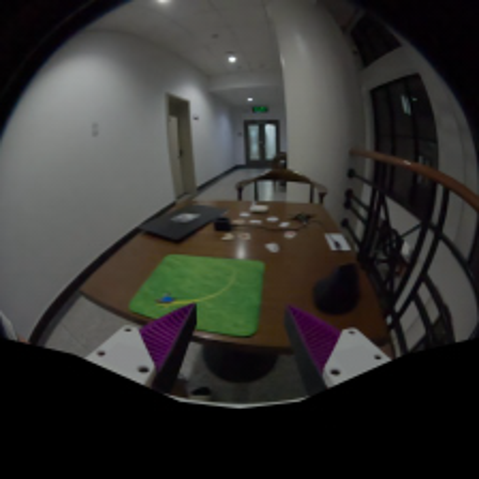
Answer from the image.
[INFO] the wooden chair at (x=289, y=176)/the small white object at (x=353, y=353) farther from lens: the wooden chair
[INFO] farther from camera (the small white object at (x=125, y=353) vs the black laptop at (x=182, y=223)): the black laptop
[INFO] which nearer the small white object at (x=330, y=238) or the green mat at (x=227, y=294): the green mat
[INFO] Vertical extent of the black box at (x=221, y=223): 2.9 cm
